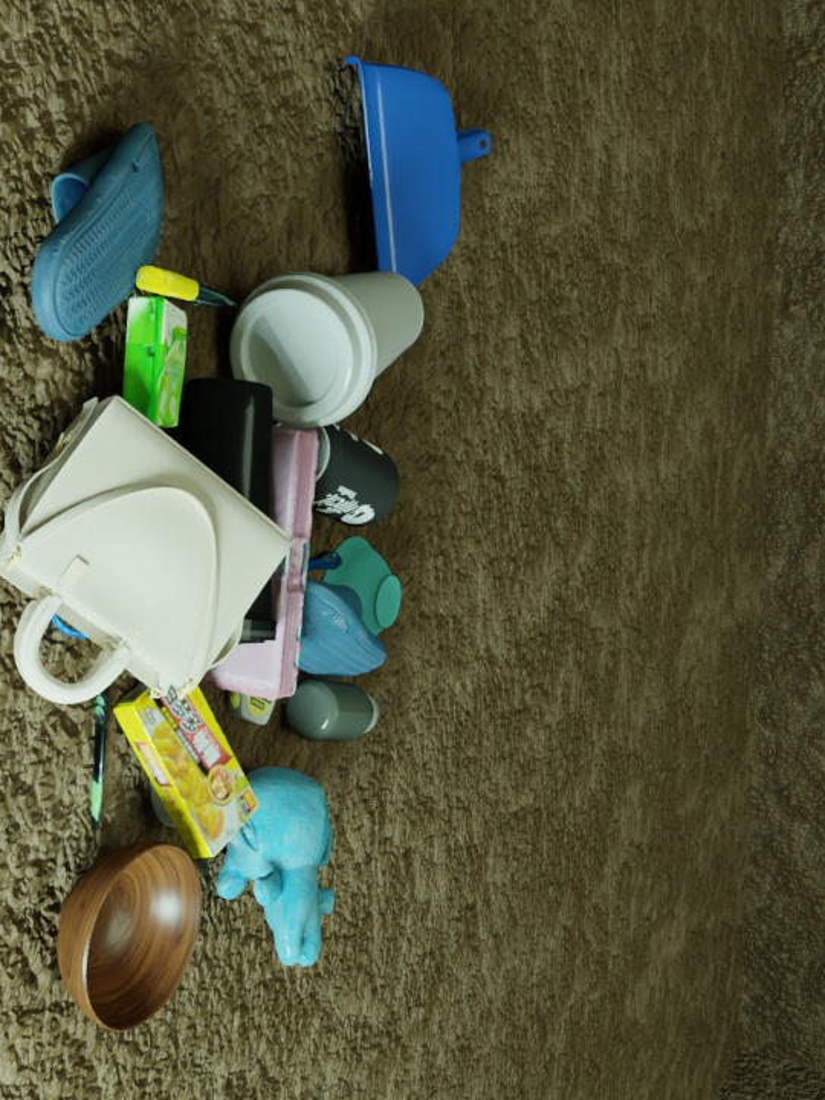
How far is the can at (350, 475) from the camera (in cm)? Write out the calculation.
Edge pixels: (348, 430), (348, 525)
True span across the view ≈ 8.8 cm
Span in pixels = 525 − 430 = 95 px
Focal length ≈ 1400 px
Distance = focal length × true span ÷ span in pixels = 1400 × 8.8 ÷ 95 = 129.7 cm
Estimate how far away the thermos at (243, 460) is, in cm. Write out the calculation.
Edge pixels: (243, 380), (240, 639)
True span across the view ≈ 21.1 cm
Span in pixels = √((243 − 240)² + (639 − 380)²) = 259 px
Distance = focal length × true span ÷ span in pixels = 1400 × 21.1 ÷ 259 = 114.1 cm
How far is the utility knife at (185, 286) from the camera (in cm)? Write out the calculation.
Edge pixels: (135, 282), (236, 302)
True span across the view ≈ 8.0 cm
Span in pixels = √((236 − 135)² + (302 − 282)²) = 103 px
Distance = focal length × true span ÷ span in pixels = 1400 × 8.0 ÷ 103 = 108.7 cm
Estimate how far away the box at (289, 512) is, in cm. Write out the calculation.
Edge pixels: (315, 429), (248, 695)
True span across the view ≈ 23.6 cm
Span in pixels = √((315 − 248)² + (695 − 429)²) = 274 px
Distance = focal length × true span ÷ span in pixels = 1400 × 23.6 ÷ 274 = 120.6 cm
